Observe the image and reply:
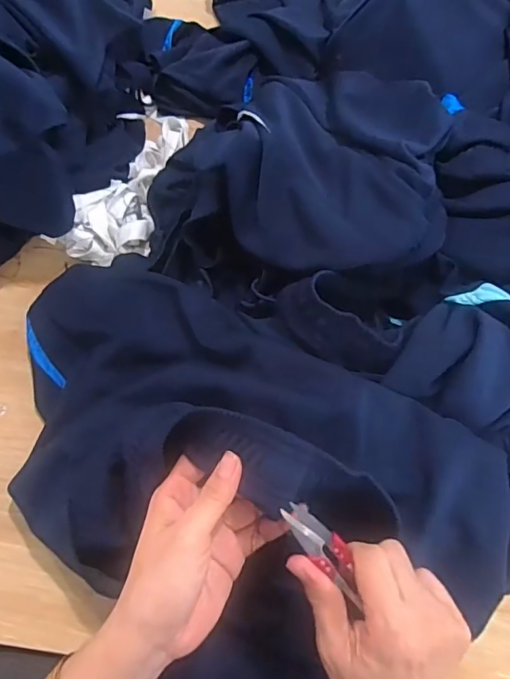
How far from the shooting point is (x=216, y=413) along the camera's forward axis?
1.033 feet

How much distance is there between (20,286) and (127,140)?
0.234 meters

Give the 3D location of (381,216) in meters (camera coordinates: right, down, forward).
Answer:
(0.111, -0.110, 0.435)

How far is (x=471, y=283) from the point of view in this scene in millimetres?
472

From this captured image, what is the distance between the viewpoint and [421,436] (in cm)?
41.8

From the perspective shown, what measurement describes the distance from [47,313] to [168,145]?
280 mm

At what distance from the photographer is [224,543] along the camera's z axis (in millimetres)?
323

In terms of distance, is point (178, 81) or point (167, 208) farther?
point (178, 81)

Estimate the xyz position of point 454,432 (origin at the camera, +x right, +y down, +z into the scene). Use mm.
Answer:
(163, 76, 419)

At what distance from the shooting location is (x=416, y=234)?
17.02 inches

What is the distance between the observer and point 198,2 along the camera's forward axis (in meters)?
0.800

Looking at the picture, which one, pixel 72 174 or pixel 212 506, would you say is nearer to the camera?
pixel 212 506

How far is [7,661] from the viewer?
0.436 meters

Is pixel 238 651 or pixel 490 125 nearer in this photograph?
pixel 238 651

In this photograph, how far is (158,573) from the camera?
276mm

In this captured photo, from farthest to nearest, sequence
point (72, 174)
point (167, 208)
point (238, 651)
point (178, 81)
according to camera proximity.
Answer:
point (178, 81)
point (167, 208)
point (72, 174)
point (238, 651)

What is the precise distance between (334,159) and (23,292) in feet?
1.213

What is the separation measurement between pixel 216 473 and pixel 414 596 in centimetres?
13.2

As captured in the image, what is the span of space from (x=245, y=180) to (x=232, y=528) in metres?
0.331

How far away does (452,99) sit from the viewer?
0.502 meters

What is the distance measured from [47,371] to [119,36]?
0.401 metres

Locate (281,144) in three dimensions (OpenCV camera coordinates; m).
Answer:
(0.026, -0.196, 0.486)

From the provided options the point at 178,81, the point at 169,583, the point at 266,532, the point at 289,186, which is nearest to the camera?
the point at 169,583
